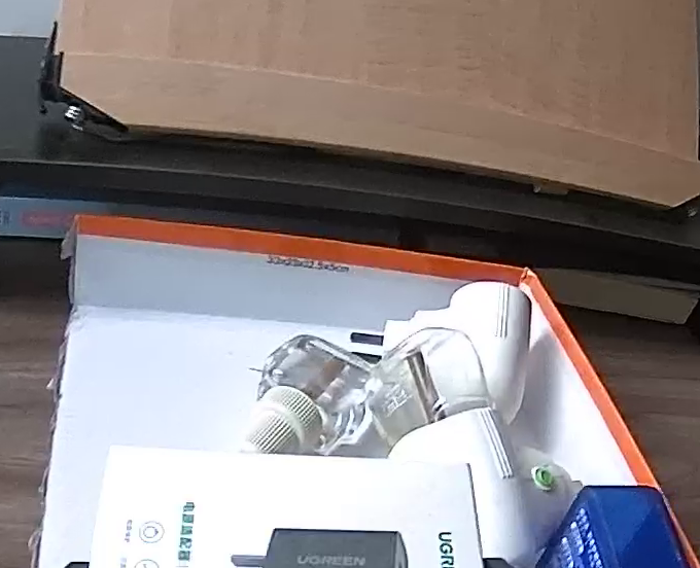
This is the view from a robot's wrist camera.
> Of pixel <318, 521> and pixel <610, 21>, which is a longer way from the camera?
pixel <610, 21>
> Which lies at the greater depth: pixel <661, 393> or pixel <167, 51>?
pixel <661, 393>
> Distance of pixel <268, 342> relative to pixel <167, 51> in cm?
15.1
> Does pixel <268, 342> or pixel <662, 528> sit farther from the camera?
pixel <268, 342>
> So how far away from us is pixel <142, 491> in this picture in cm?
13.7
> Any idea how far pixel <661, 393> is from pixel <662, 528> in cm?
20.0
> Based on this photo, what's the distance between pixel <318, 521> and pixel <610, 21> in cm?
41.0
